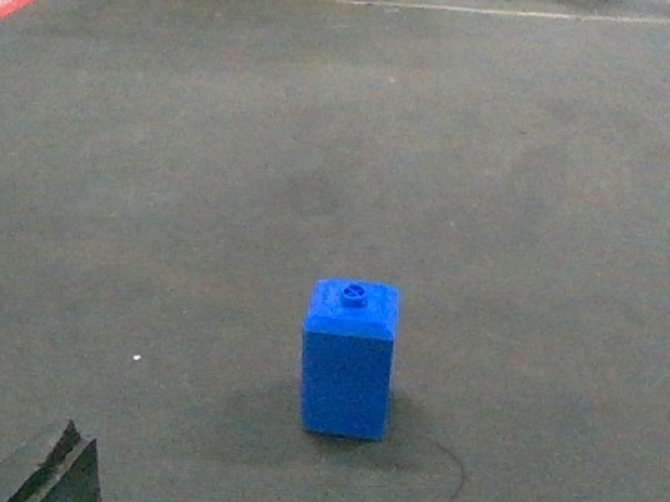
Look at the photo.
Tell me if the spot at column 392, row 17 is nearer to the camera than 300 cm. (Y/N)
Y
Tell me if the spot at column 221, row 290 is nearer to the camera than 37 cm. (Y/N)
N
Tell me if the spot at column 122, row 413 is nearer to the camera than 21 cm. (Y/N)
N
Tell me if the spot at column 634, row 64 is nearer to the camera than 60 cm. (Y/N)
N
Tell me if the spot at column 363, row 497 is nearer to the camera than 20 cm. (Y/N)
N
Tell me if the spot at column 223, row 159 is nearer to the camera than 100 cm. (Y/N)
Y
